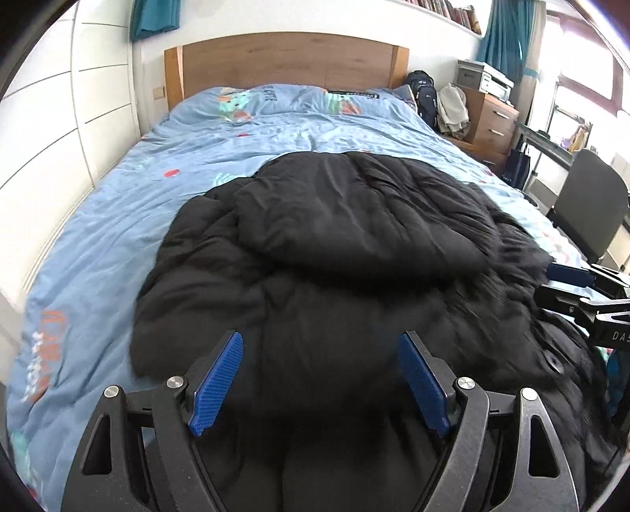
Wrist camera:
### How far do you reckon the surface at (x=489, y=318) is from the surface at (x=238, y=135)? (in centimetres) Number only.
81.7

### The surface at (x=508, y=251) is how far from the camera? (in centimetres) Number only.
21.9

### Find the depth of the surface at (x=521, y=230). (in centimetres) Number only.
26.4

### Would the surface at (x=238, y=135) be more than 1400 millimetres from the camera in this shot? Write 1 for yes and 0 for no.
0

